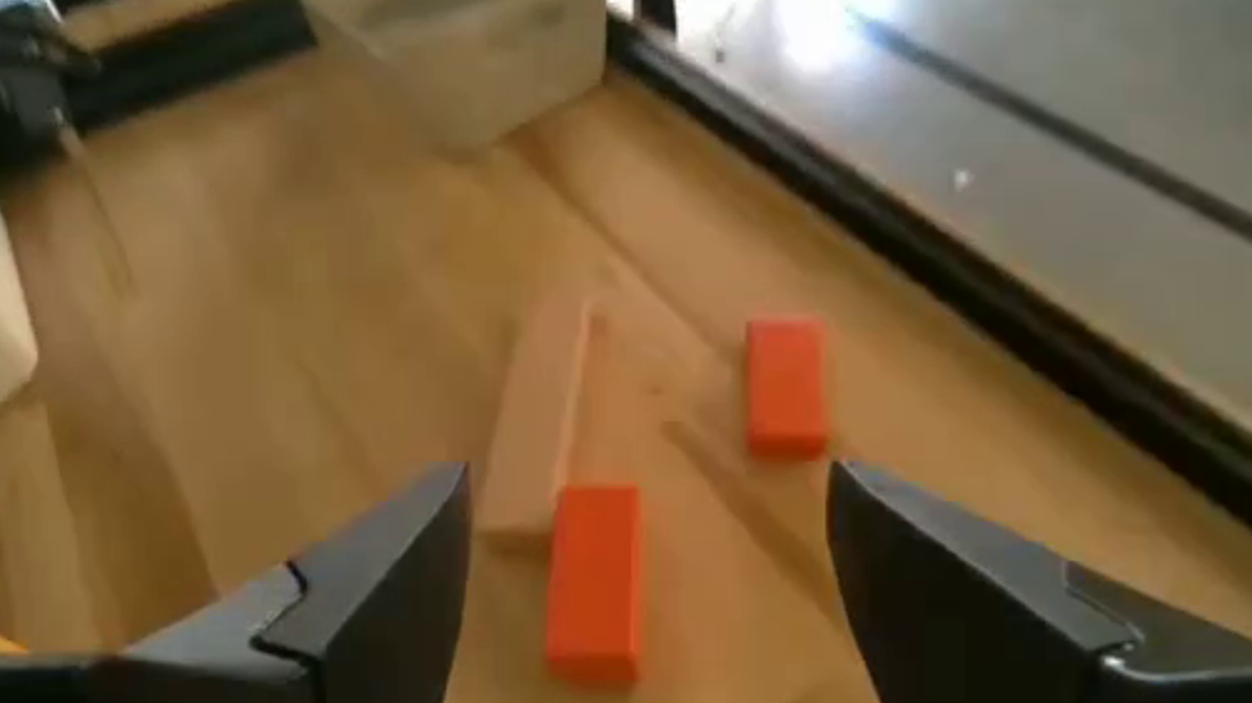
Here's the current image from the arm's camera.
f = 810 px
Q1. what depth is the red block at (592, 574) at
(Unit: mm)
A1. 267 mm

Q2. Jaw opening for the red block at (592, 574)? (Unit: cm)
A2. 2.9 cm

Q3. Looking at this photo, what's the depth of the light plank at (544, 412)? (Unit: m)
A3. 0.330 m

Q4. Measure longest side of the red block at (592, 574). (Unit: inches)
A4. 2.5 in

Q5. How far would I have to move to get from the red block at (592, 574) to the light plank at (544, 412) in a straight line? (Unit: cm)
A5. 8.2 cm

